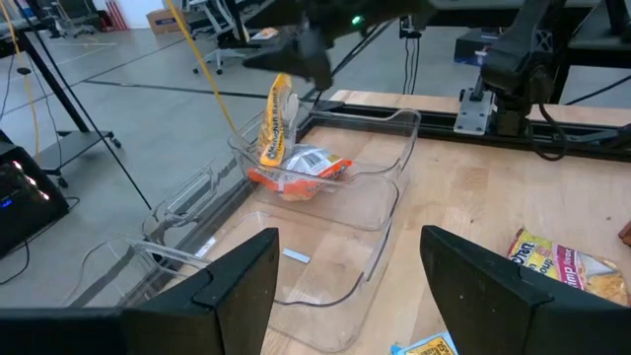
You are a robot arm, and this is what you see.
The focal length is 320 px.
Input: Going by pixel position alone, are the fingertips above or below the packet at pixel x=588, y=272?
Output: above
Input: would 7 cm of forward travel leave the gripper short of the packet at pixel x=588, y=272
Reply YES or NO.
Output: YES
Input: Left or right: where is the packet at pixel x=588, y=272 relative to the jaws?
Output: right
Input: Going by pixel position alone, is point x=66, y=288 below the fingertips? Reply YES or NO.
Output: YES
